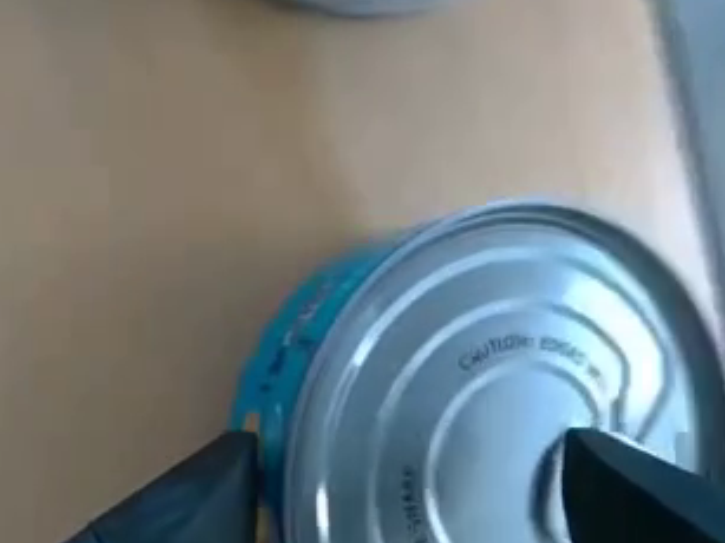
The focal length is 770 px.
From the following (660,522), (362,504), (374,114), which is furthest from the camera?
(374,114)

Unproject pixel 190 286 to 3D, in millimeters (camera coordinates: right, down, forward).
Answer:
(-29, 3, 130)

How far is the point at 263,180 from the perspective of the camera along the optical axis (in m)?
0.14

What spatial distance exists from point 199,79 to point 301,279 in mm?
39

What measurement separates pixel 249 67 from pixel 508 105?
0.182 feet

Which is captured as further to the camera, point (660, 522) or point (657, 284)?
point (657, 284)

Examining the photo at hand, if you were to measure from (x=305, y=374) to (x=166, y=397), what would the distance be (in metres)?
0.04

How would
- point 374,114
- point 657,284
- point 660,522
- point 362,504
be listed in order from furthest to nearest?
point 374,114 → point 657,284 → point 362,504 → point 660,522

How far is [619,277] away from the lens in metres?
0.12

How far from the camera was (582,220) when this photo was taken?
11.7 centimetres

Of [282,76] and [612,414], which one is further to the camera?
[282,76]

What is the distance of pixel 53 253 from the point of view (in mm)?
121

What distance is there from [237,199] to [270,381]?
0.121 ft

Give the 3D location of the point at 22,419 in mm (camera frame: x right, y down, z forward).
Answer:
(-53, 23, 117)

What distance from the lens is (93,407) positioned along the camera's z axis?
0.12 m

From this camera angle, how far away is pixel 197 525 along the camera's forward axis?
2.89 inches

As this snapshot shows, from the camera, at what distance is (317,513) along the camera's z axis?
0.10m

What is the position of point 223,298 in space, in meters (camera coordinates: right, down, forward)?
(-0.024, 0.005, 0.133)

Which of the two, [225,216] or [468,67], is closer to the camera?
[225,216]

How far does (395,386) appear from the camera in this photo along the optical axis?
0.10 m

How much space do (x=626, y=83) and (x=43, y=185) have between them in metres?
0.13

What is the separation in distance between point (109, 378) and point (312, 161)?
0.05m

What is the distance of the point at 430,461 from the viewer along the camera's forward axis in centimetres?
10.5
